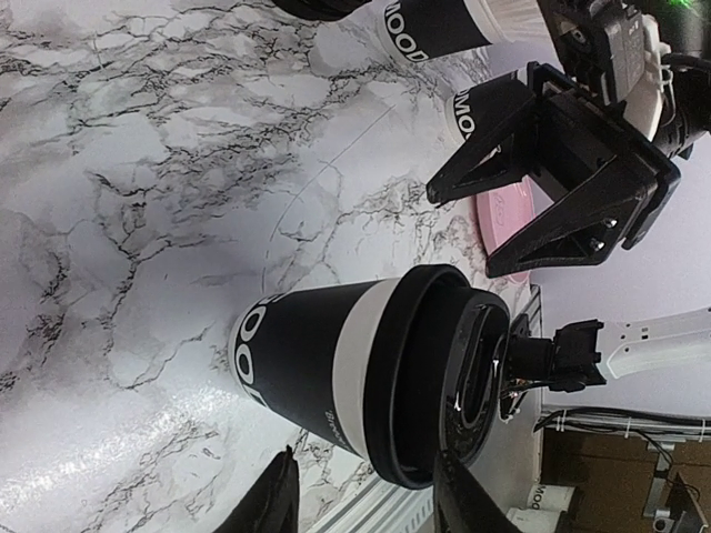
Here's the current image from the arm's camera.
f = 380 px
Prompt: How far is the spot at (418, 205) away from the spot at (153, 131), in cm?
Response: about 23.6 centimetres

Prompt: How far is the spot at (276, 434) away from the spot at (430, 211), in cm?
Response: about 24.3 centimetres

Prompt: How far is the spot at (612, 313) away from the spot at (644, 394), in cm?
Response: about 19.0 centimetres

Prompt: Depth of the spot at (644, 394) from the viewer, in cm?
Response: about 57.5 centimetres

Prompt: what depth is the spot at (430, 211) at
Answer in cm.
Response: about 35.2 centimetres

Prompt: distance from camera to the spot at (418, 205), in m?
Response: about 0.336 metres

